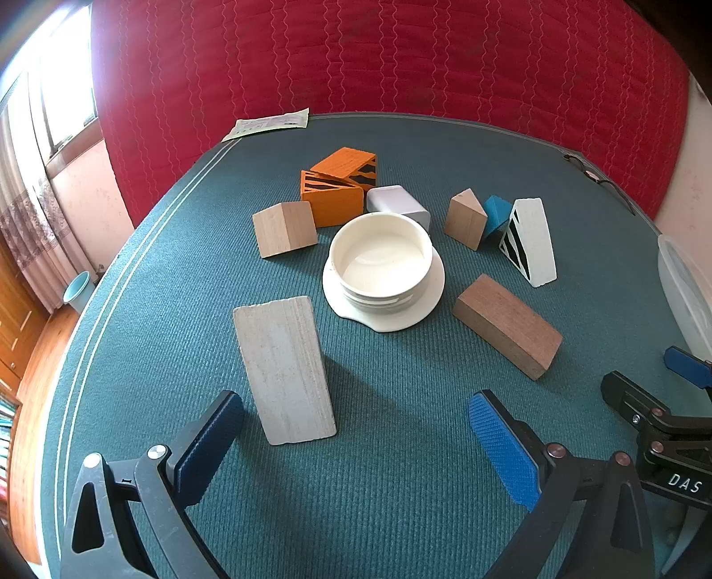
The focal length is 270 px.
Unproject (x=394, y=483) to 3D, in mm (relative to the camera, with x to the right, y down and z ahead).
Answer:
(14, 67, 93)

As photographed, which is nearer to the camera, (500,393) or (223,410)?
(223,410)

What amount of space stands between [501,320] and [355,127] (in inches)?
14.84

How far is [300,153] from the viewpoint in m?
0.287

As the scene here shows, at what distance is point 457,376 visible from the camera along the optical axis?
120mm

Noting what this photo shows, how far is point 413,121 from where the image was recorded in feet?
1.247

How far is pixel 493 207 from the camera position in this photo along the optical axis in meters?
0.156

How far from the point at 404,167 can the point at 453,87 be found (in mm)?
336

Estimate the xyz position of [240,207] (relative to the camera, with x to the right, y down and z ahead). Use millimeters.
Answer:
(-105, -95, 216)

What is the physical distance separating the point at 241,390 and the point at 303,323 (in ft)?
0.173

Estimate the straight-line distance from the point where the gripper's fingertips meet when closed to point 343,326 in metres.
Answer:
0.030

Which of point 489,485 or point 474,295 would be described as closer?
point 489,485

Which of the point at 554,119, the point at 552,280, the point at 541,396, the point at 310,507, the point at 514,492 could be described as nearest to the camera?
the point at 514,492

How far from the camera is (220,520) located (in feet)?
0.262

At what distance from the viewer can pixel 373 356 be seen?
128 millimetres

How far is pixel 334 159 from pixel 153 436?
210 millimetres

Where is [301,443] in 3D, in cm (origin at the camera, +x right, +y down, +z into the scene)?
(-2.3, 5.4, 10.3)

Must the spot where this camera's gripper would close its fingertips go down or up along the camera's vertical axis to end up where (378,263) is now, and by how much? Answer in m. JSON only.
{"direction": "up", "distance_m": 0.059}

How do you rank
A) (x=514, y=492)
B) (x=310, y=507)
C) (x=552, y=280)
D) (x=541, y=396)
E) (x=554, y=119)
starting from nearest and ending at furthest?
(x=514, y=492)
(x=310, y=507)
(x=541, y=396)
(x=552, y=280)
(x=554, y=119)

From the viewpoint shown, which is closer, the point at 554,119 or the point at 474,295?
the point at 474,295

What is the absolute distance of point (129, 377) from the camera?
4.67 inches

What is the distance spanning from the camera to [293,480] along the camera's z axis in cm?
9.4

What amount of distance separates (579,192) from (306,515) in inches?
17.42

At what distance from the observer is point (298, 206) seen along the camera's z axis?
163 mm

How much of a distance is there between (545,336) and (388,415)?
0.088 meters

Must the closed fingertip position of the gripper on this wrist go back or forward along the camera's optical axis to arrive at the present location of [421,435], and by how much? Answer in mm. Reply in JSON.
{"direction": "back", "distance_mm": 26}

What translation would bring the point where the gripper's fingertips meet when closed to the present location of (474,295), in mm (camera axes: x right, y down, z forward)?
(59, -44, 0)
